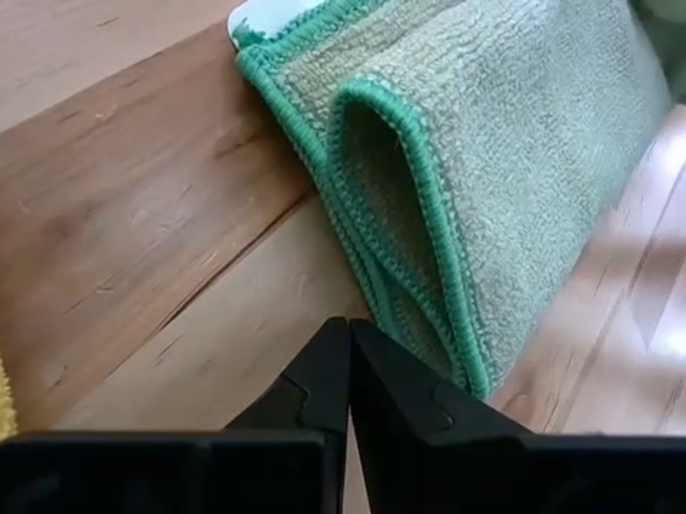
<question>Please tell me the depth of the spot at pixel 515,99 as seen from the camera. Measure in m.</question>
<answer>0.115</answer>
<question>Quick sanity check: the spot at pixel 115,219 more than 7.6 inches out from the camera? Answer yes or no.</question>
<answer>No</answer>
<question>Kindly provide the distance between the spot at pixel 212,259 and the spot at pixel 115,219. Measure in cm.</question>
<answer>2.0</answer>
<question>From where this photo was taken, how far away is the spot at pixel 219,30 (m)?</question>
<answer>0.097</answer>
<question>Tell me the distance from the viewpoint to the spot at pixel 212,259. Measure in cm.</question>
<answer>9.4</answer>
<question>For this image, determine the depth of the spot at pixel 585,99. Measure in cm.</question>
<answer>14.2</answer>
